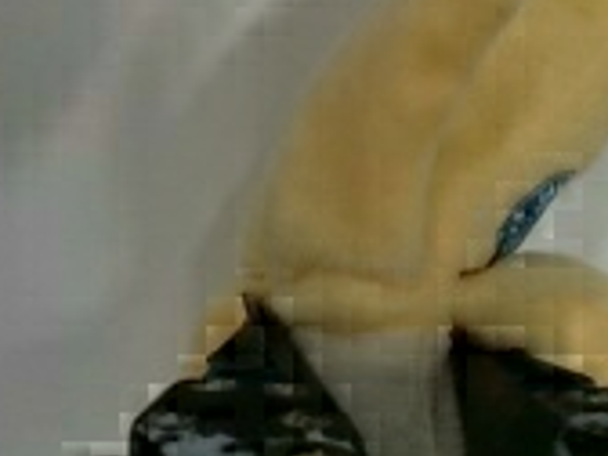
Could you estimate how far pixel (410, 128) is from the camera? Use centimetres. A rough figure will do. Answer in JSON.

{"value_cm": 16}

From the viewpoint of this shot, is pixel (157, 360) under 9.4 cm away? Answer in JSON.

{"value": false}

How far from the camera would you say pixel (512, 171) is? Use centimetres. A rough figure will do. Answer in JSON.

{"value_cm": 16}

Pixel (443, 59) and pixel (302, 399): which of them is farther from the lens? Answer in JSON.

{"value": "pixel (443, 59)"}

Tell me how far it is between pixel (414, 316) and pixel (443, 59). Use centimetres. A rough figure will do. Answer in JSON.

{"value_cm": 4}

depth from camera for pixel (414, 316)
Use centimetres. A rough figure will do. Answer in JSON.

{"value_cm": 16}

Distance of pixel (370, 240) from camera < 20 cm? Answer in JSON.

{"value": true}

